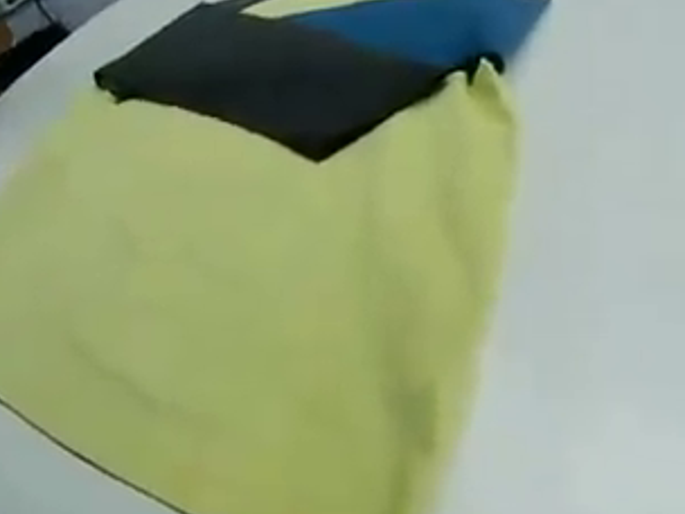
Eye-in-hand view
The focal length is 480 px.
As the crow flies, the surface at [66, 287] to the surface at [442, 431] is 18.3 cm.
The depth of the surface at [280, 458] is 13.0 cm.
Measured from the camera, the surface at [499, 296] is 15.0 cm away.
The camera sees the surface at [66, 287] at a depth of 20.2 cm.
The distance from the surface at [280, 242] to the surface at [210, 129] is 10.8 cm.
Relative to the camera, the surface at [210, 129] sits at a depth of 25.4 cm.
